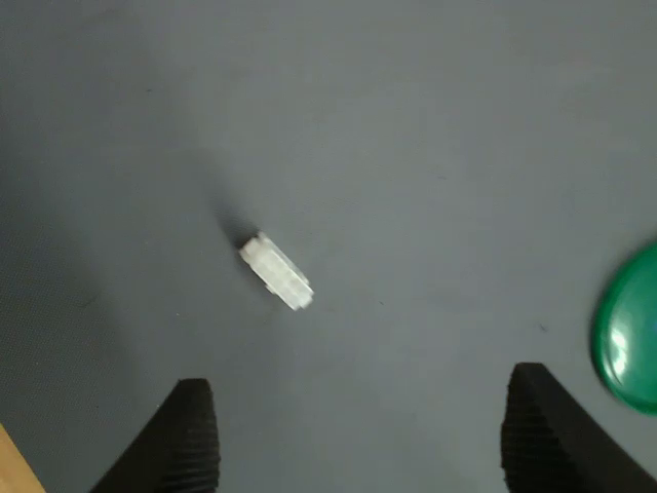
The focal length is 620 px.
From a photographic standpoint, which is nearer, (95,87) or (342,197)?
(95,87)

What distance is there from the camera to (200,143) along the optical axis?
222 mm

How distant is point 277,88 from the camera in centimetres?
22.4

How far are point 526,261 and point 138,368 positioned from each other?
0.17 m

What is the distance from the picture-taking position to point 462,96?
24.4 cm

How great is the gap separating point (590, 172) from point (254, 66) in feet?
0.49

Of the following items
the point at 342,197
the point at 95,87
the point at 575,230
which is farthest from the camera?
the point at 575,230

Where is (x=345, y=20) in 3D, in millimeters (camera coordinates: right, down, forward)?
(6, -81, 225)

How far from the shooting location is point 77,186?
21.4cm

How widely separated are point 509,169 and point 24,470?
0.722ft

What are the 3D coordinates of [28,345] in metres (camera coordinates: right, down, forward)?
(-0.106, 0.035, 0.223)

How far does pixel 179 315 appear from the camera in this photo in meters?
0.23

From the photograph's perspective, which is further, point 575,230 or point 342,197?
point 575,230

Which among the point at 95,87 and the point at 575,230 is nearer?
the point at 95,87

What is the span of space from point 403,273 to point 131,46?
0.433ft

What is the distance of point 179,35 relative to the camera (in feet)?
0.69

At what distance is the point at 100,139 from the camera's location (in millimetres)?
213

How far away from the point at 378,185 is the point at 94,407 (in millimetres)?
136

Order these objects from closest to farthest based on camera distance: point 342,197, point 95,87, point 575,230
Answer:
1. point 95,87
2. point 342,197
3. point 575,230

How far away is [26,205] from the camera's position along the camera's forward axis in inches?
8.33

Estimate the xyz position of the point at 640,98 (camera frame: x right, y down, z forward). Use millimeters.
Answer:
(131, -62, 266)

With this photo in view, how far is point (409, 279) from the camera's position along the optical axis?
0.26 metres

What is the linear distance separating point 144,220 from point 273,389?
0.09m
